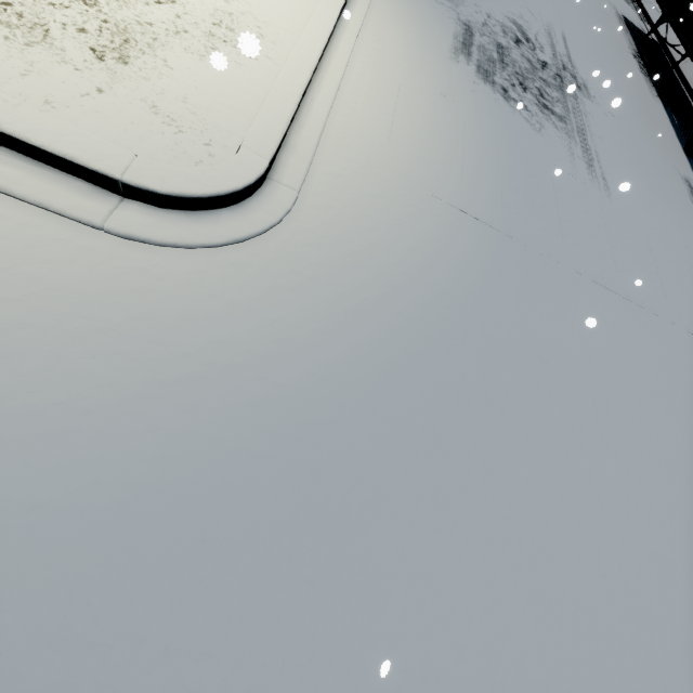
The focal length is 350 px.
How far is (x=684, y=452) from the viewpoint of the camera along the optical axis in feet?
17.1

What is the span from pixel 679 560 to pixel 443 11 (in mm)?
11703

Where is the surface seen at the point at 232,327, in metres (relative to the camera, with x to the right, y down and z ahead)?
(-1.05, -0.17, 3.20)

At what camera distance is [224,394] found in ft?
9.63

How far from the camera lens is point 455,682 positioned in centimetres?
277

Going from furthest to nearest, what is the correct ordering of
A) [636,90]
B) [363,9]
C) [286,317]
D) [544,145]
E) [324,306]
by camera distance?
1. [636,90]
2. [544,145]
3. [363,9]
4. [324,306]
5. [286,317]

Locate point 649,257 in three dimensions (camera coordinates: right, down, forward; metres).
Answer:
(6.53, -1.93, 7.48)

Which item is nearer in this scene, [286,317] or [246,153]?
[286,317]

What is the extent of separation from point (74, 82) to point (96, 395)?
9.84 ft

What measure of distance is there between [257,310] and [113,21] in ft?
11.8

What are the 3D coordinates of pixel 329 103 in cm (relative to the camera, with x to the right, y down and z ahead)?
(-24, -351, 500)

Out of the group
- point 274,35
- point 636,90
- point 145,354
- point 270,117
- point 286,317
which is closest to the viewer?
point 145,354

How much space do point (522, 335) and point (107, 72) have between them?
18.4 ft

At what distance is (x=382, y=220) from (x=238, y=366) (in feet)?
9.13

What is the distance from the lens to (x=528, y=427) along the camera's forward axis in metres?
4.16

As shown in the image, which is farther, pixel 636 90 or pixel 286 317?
pixel 636 90

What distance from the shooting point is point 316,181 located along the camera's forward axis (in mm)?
4395

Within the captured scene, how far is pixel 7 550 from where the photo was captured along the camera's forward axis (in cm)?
209

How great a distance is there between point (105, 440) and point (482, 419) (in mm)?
3577

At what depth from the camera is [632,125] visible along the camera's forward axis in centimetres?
1098

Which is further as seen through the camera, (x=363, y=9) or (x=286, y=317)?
(x=363, y=9)

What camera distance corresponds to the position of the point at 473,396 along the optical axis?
13.1ft

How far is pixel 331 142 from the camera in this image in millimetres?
4797
